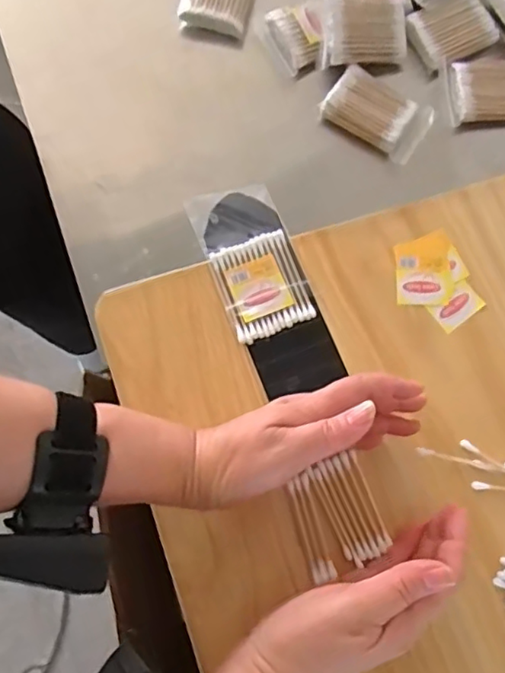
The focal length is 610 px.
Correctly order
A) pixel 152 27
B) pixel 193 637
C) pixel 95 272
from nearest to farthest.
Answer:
pixel 193 637 < pixel 95 272 < pixel 152 27

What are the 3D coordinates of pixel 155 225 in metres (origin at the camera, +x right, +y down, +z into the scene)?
(-0.081, -0.094, 0.522)

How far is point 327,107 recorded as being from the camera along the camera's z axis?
1.760 ft

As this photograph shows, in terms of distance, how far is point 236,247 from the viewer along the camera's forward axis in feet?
1.498

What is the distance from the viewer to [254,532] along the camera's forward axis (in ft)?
1.348

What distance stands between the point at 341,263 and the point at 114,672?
11.96 inches

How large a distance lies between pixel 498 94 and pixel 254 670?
50.5 centimetres

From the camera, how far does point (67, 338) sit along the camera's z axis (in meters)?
0.726

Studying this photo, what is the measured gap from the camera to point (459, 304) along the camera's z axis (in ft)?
1.485

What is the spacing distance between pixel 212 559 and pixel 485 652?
0.193m

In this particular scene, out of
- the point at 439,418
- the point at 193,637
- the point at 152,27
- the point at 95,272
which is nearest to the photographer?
the point at 193,637

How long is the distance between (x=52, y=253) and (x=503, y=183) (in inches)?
17.04

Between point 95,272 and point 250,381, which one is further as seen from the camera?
point 95,272

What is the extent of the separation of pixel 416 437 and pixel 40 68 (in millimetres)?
455

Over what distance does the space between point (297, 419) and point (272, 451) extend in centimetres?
2.6

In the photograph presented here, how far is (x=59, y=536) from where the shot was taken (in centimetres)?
32.6

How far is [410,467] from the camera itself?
1.363ft

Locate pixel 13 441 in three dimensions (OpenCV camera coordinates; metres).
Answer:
(-0.118, 0.052, 0.306)

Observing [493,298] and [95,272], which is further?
[95,272]

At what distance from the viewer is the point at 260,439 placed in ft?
1.116

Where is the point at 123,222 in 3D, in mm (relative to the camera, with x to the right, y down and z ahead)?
(-109, -97, 525)

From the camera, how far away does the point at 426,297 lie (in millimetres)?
453
